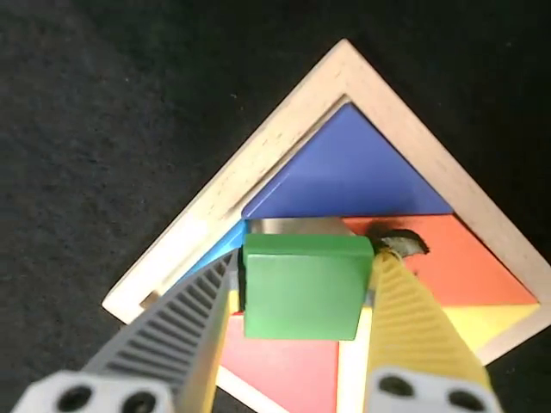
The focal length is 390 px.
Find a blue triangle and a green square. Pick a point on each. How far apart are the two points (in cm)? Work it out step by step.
Blue triangle: pixel (347, 172), depth: about 11.4 cm
Green square: pixel (306, 280), depth: about 11.0 cm
Offset in the image plane: about 3.3 cm
Depth offset = 11.4 - 11.0 = 0.4 cm
Straight-line distance = sqrt(offset in the image plane^2 + depth offset^2) = sqrt(3.3^2 + 0.4^2) = 3.3 cm
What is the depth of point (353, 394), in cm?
15.0
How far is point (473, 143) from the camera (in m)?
0.114
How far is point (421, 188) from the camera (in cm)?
11.5
